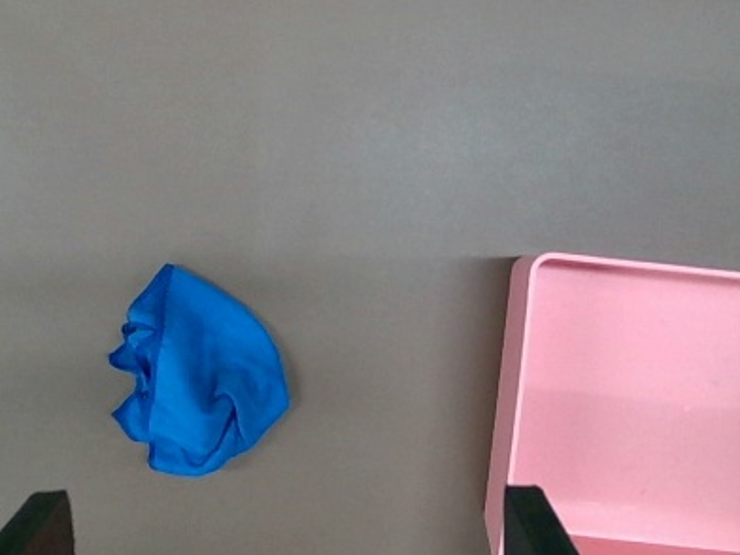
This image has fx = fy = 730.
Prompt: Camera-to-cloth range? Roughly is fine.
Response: around 559 millimetres

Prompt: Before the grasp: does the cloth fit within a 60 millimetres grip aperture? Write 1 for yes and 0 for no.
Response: 0

